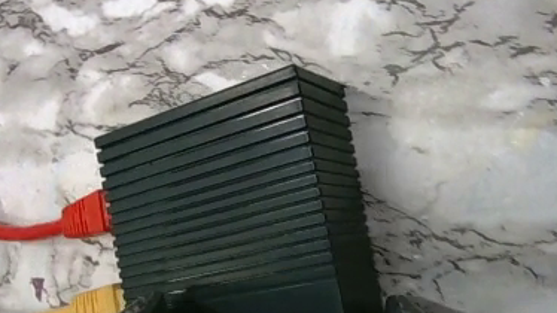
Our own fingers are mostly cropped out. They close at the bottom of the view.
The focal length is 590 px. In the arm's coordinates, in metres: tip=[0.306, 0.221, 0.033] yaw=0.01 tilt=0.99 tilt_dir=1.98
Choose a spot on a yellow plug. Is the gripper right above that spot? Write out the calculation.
Yellow plug: pixel (93, 306)
Going straight down, the gripper lands at: (272, 311)
Error right in the image: about -0.069 m
Error up in the image: about -0.001 m
Image right, in the arm's axes = (cos(yaw), sin(yaw)) = (cos(0.01), sin(0.01)) = (1.000, 0.010)
Image up, in the arm's axes = (-sin(yaw), cos(yaw)) = (-0.010, 1.000)
Move = error right * image right + error up * image up = -0.069 * (1.000, 0.010) + (-0.001) * (-0.010, 1.000) = (-0.069, -0.002) m
Goal = tip + move = (0.306, 0.221) + (-0.069, -0.002) = (0.237, 0.219) m
Distance to move = sqrt((-0.069)^2 + (-0.002)^2) = 0.069 m
Lined up (within 0.02 m)? 0.069 >= 0.02, so no
